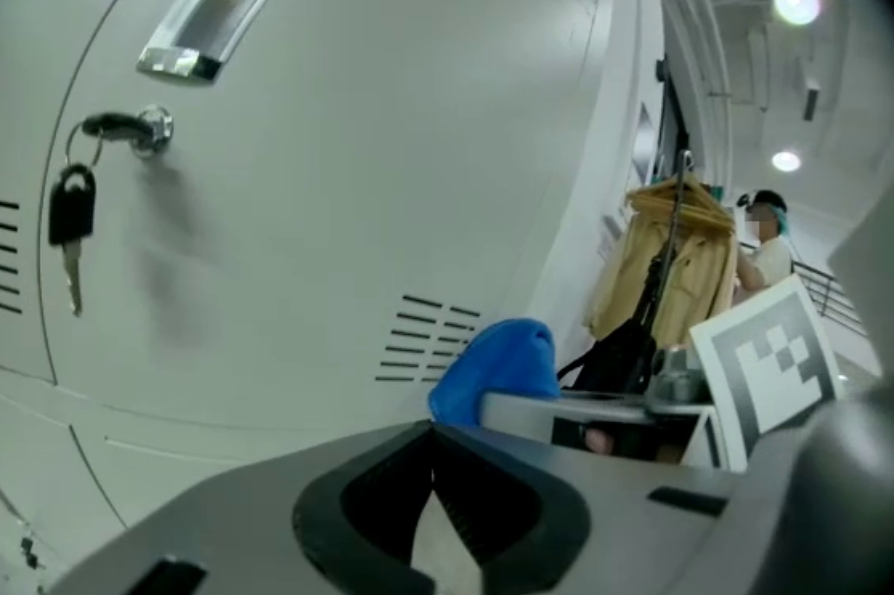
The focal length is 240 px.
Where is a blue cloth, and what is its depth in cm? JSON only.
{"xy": [507, 356], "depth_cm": 14.6}
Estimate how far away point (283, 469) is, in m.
0.060
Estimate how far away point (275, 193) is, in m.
0.091
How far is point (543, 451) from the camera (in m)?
0.075
